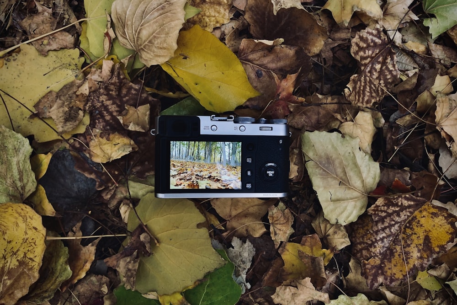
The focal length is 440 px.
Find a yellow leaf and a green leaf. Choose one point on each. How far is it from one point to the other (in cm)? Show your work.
Yellow leaf: at (209, 71), depth ~ 40.1 cm
Green leaf: at (173, 245), depth ~ 40.7 cm
Gap across the image ~ 16.3 cm
Depth gap = 40.7 - 40.1 = 0.6 cm
Distance = sqrt(gap across the image**2 + depth gap**2) = sqrt(16.3**2 + 0.6**2) = 16.3 cm
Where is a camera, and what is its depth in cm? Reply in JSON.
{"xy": [221, 157], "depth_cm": 39.3}
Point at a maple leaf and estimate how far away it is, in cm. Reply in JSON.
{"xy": [371, 68], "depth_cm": 42.9}
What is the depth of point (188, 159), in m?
0.390
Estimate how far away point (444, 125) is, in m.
0.427
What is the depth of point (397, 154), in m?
0.445
